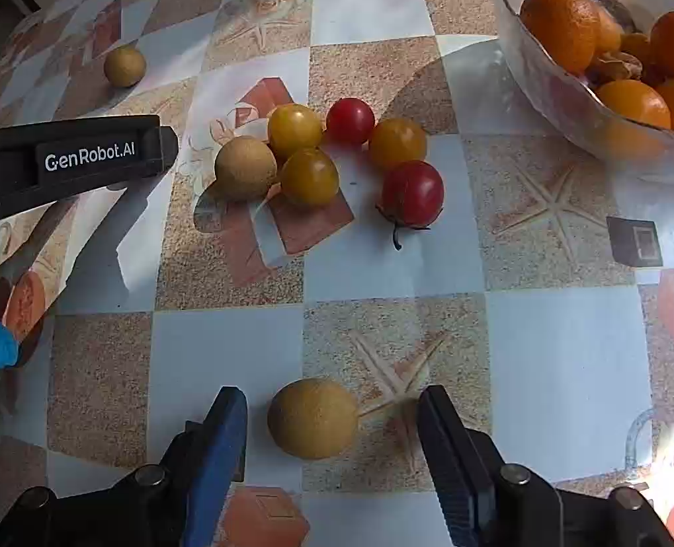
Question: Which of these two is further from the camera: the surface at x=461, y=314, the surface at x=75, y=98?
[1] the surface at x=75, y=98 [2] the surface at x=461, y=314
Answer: [1] the surface at x=75, y=98

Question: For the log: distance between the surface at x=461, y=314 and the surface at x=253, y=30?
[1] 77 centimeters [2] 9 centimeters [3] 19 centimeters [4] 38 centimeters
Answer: [3] 19 centimeters

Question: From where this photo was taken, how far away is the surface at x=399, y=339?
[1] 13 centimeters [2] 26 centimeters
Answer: [1] 13 centimeters

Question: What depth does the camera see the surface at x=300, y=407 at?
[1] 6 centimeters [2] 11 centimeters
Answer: [2] 11 centimeters

